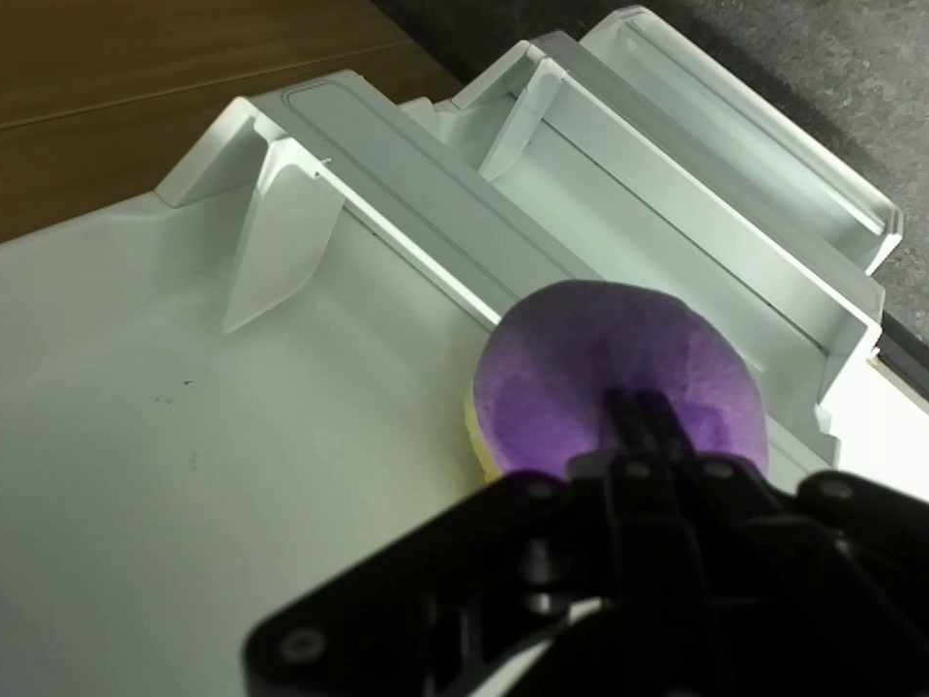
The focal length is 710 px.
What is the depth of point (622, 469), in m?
0.128
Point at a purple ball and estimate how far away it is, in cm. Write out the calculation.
Location: (595, 337)
Edges: (474, 382), (749, 374)
Size in the image = √((749 − 474)² + (382 − 374)²) = 275 px
Real size ≈ 6.9 cm
Depth = focal length × real size / size in the image = 710 × 6.9 / 275 = 17.8 cm
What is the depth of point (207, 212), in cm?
40.7
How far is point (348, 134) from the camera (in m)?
0.361
